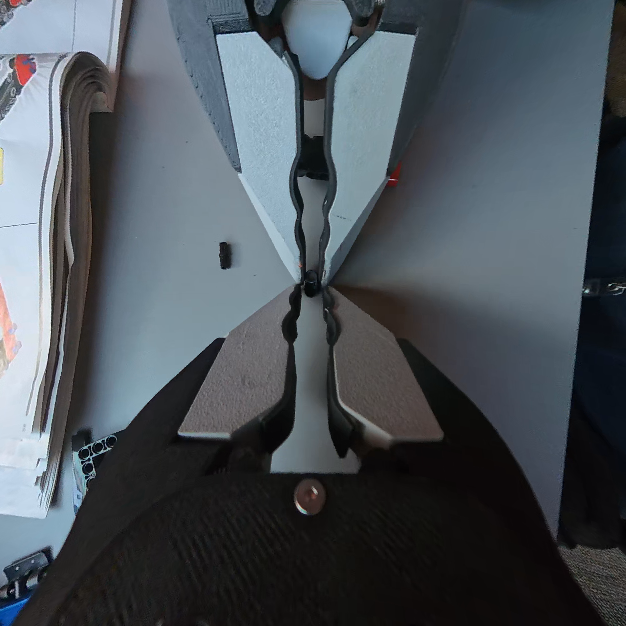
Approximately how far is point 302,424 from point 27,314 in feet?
0.530

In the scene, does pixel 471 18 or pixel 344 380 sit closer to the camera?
pixel 344 380

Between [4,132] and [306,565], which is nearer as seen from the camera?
[306,565]

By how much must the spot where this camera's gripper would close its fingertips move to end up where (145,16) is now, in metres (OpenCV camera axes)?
(-0.121, -0.200, 0.038)

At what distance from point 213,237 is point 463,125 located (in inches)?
6.72

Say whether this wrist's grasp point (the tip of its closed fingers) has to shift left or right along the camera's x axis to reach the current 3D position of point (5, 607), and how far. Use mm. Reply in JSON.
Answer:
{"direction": "left", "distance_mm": 154}

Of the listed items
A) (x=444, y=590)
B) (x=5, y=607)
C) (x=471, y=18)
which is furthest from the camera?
(x=471, y=18)

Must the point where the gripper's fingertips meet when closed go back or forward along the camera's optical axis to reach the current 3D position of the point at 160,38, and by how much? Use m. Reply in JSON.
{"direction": "forward", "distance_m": 0.034}

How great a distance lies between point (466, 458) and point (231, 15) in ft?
0.461

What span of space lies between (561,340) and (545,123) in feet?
0.431

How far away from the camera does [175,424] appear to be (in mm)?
66

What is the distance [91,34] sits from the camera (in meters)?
0.185

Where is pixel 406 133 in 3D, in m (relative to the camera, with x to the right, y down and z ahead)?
(0.035, -0.067, 0.098)

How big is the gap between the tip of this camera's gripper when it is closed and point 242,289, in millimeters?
43

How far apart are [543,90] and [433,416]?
220 millimetres

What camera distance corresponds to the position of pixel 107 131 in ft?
0.587

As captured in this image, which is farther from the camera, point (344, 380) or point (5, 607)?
point (5, 607)

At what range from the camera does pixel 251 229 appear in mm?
163

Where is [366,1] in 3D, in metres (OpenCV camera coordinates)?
(0.016, -0.093, 0.078)

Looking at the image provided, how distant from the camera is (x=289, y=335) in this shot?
104 mm

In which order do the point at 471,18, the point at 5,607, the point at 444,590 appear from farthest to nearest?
the point at 471,18
the point at 5,607
the point at 444,590

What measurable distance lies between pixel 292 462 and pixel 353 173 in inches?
5.71

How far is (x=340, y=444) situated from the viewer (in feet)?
0.443

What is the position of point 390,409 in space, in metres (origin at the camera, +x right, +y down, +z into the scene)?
(0.021, 0.026, 0.070)

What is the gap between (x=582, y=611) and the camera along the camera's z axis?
0.133 feet

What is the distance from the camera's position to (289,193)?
0.369 feet

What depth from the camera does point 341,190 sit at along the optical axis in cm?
11.0
